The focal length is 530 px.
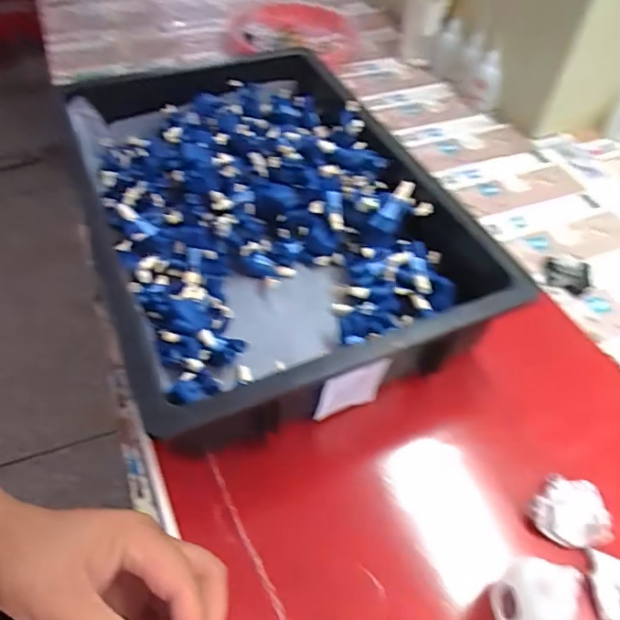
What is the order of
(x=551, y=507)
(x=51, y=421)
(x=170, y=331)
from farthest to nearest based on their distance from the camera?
1. (x=51, y=421)
2. (x=170, y=331)
3. (x=551, y=507)

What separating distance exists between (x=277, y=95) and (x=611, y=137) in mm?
465

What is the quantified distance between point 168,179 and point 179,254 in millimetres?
84

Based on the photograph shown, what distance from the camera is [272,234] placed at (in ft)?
1.76

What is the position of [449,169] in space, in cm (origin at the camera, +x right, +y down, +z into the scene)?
(18.3, -18.4, 69.1)

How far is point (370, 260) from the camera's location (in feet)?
1.63

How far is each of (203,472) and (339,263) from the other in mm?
251

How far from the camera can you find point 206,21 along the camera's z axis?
966mm

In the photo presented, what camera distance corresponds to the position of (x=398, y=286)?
489 mm

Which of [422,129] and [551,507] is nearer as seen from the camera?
[551,507]

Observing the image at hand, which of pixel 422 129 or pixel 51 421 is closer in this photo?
pixel 422 129

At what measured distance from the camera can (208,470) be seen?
0.40 m

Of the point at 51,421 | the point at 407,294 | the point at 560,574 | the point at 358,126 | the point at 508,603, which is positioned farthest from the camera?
the point at 51,421

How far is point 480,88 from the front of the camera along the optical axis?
0.77 m

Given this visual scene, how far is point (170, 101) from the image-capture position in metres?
0.63

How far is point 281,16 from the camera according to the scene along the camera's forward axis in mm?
952

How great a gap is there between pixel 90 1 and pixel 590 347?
3.618 feet

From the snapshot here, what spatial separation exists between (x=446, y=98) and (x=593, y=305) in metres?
0.45

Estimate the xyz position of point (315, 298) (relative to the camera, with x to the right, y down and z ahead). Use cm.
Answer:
(0.5, -1.1, 51.5)

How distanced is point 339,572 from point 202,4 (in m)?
1.07

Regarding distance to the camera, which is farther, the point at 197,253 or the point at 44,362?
the point at 44,362

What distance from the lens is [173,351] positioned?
17.37 inches

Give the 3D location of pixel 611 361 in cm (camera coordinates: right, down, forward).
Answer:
(27.9, 4.8, 48.7)
